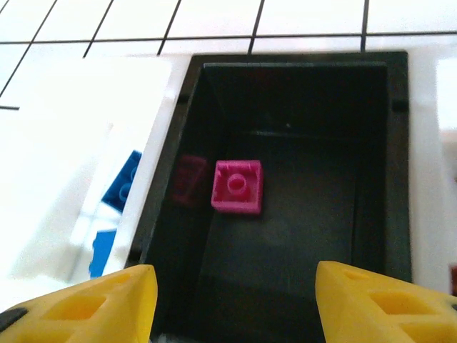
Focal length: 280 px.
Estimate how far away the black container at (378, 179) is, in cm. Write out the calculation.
True size: about 11.9 cm
Edge pixels: (146, 200), (408, 196)
Size in pixels = sqrt((408 - 146)^2 + (200 - 196)^2) = 262 px
Distance from the camera = focal length * true size / size in pixels = 280 * 11.9 / 262 = 12.7 cm
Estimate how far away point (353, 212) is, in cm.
18.7
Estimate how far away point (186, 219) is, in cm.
16.8
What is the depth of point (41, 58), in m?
0.347
